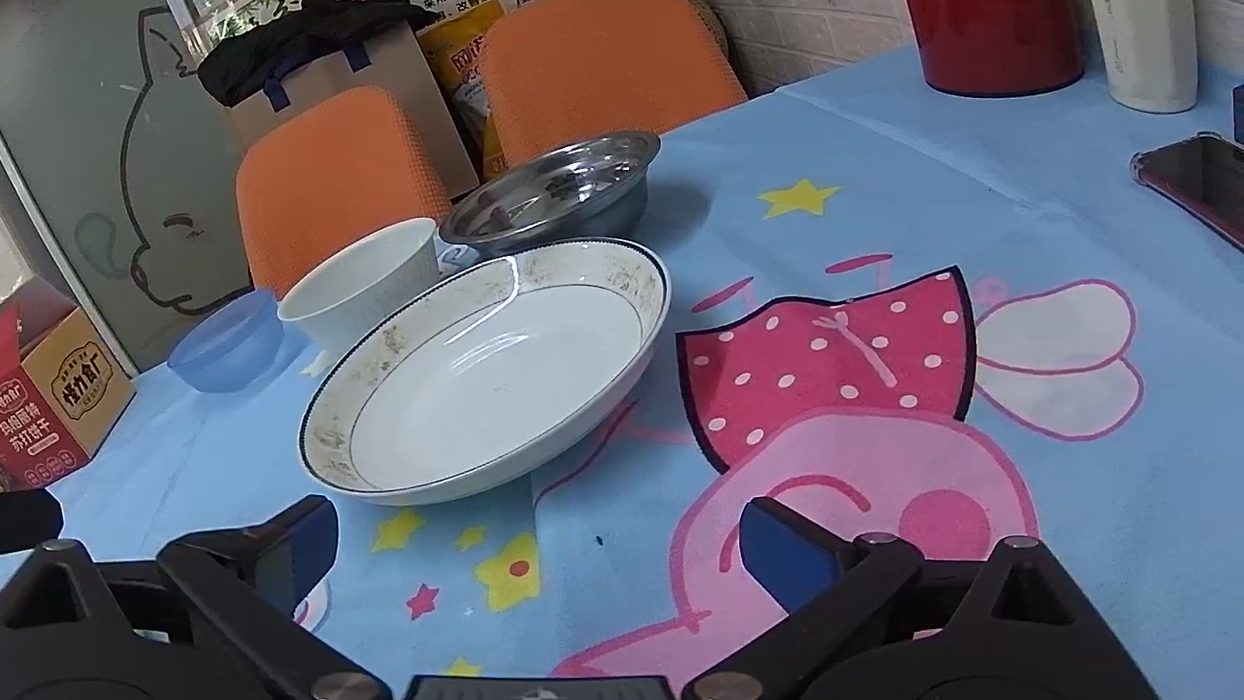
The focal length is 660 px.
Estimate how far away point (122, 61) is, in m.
1.263
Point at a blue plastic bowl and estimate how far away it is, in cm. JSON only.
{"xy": [234, 343], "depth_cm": 41.4}
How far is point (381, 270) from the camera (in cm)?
43.8
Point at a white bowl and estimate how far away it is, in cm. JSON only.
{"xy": [511, 359], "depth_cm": 31.1}
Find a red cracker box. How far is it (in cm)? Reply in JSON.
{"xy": [29, 395], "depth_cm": 42.7}
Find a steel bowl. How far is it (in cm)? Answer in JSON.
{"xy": [545, 186], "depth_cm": 43.0}
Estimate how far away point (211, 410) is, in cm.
43.0
